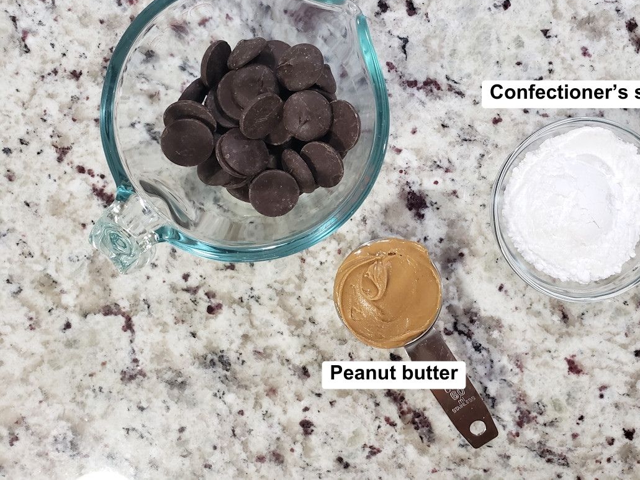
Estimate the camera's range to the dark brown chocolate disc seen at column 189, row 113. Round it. 41cm
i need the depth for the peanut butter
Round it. 45cm
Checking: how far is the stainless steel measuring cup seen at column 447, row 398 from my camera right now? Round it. 47cm
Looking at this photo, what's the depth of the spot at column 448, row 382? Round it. 48cm
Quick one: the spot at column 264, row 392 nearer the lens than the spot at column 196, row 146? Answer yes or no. No
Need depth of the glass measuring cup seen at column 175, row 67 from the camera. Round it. 44cm
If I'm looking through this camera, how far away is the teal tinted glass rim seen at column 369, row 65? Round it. 43cm
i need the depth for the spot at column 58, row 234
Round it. 49cm
